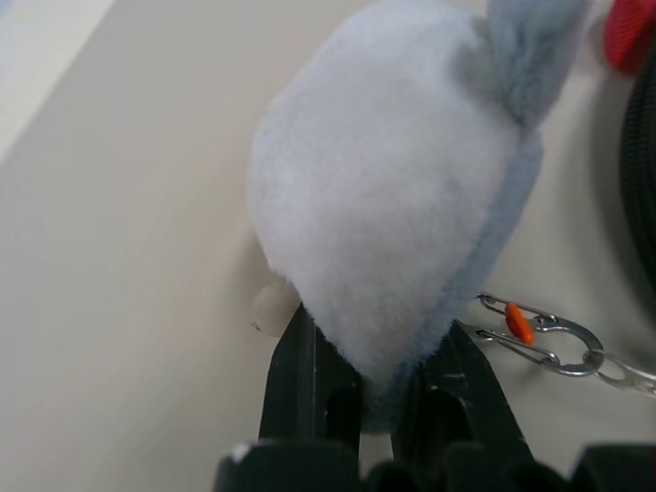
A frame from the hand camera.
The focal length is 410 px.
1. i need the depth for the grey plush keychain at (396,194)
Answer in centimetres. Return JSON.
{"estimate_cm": 6.0}
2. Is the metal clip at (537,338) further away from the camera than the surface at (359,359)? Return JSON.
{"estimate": true}
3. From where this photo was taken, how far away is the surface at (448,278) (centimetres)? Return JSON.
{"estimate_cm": 6.1}
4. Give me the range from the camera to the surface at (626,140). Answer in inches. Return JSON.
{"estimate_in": 4.2}
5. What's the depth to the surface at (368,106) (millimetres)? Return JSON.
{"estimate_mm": 67}
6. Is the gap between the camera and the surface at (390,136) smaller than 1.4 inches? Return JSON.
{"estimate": false}
